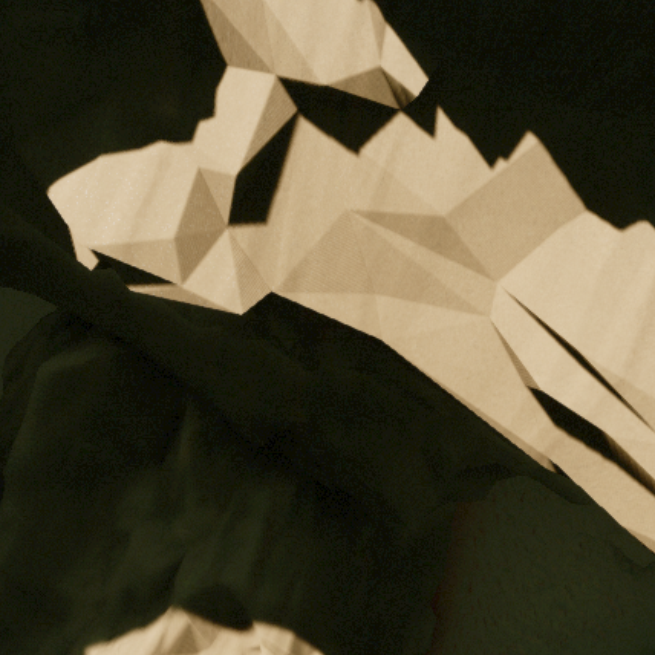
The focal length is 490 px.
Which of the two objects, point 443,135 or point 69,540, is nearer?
point 443,135

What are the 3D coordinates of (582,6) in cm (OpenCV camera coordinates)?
(191, -239, 354)

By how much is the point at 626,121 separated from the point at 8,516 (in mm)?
11243

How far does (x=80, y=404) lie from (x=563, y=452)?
8.61 m

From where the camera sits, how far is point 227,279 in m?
4.73

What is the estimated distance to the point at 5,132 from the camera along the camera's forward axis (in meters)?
4.83

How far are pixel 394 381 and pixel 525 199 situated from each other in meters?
3.89

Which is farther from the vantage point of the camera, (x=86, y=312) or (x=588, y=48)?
(x=86, y=312)

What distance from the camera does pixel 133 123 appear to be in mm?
4619

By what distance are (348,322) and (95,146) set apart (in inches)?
114

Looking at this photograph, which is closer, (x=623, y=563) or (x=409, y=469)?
(x=409, y=469)

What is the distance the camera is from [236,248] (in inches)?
189

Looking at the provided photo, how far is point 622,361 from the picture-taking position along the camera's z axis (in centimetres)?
430

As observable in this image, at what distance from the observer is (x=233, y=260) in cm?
476

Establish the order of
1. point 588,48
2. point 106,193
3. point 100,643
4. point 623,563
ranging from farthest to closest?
point 623,563 > point 100,643 > point 106,193 > point 588,48

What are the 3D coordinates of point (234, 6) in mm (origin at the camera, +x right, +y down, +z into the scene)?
(-782, -2745, 4169)

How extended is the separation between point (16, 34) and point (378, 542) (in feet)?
39.0

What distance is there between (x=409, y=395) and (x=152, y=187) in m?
5.17

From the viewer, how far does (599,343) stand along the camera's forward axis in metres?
4.33

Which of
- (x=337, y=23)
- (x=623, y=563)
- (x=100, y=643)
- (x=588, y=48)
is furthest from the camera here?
(x=623, y=563)

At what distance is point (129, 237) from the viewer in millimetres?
4508

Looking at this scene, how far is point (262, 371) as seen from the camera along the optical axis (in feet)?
31.3

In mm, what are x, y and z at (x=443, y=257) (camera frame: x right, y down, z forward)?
(1114, -672, 4635)
